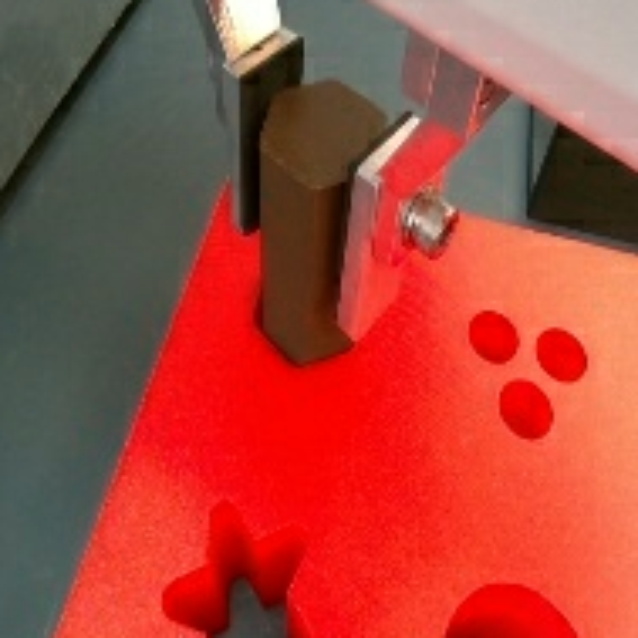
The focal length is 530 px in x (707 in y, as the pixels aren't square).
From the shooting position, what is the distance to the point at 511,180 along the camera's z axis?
10.79 inches

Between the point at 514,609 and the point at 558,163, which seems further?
the point at 558,163

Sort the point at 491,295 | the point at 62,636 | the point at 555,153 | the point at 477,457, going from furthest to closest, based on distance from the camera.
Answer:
the point at 555,153
the point at 491,295
the point at 477,457
the point at 62,636

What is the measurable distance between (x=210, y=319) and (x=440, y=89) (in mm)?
92

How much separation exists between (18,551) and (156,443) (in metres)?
0.077

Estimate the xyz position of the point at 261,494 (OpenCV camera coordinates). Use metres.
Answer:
(-0.015, 0.035, 0.138)

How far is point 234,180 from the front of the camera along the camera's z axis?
13.7cm

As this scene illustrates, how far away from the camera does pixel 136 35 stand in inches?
12.80

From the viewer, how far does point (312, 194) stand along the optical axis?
0.389 feet

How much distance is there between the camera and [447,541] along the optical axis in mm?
136

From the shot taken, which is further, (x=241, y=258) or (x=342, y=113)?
(x=241, y=258)

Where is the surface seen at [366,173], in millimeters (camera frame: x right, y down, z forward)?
(10, -22, 112)

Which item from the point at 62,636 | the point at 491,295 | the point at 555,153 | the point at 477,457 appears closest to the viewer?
the point at 62,636

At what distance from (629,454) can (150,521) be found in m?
0.130

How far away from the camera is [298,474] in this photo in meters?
0.142

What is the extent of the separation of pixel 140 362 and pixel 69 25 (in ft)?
0.560

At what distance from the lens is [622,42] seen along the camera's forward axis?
0.066 meters

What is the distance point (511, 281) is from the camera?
175 millimetres

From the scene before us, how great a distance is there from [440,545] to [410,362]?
4.2cm

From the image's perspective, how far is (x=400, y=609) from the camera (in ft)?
0.416

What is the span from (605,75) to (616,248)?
216 millimetres

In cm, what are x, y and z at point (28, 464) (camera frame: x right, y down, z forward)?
(-11.1, 4.2, 19.2)

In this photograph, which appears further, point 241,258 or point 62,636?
point 241,258
